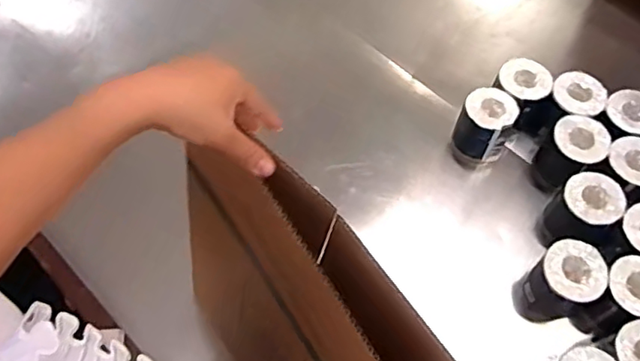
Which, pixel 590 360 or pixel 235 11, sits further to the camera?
pixel 235 11

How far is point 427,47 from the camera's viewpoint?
1.26 m

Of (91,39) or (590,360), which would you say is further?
(91,39)

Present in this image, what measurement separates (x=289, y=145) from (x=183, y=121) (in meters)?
0.68

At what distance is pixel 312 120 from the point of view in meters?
1.11

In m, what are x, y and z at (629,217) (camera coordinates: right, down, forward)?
(0.491, 0.058, 0.920)

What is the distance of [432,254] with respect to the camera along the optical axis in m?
1.09

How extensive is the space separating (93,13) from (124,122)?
88.0 cm

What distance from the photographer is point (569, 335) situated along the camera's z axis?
100.6 centimetres

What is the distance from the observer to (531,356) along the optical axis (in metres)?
1.03

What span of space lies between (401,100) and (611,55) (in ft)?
1.47

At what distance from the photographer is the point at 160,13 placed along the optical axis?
117.7 centimetres

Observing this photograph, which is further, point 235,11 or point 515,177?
point 235,11

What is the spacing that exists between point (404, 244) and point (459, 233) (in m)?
0.10

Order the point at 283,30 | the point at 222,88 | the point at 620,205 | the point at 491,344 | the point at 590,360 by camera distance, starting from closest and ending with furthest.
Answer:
1. the point at 222,88
2. the point at 590,360
3. the point at 620,205
4. the point at 491,344
5. the point at 283,30

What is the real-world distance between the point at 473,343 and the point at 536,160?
0.36 meters

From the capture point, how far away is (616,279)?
87.4cm

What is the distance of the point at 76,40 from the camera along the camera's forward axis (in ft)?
3.81

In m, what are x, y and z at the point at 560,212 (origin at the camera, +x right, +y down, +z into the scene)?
(0.410, 0.053, 0.983)

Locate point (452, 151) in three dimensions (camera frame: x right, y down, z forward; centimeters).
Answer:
(25.2, -5.6, 108.9)

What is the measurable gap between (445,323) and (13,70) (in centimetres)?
100.7

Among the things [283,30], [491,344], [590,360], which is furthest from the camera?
[283,30]

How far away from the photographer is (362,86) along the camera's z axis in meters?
1.10
